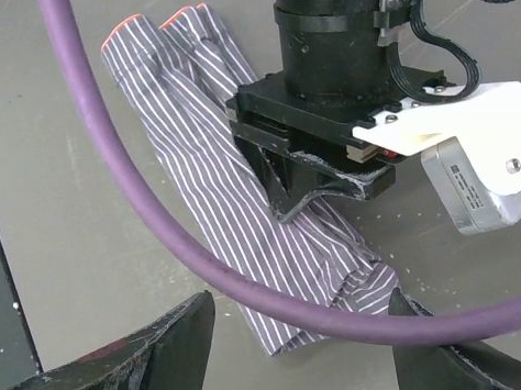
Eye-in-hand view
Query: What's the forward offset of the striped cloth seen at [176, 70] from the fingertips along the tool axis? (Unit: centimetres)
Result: About 21.1 cm along the axis.
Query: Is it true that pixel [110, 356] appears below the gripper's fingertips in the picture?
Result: Yes.
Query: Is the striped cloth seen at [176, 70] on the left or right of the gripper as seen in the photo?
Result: From what I can see, left.
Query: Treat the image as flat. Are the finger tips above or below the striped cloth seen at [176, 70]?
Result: In the image, the finger tips are below the striped cloth seen at [176, 70].
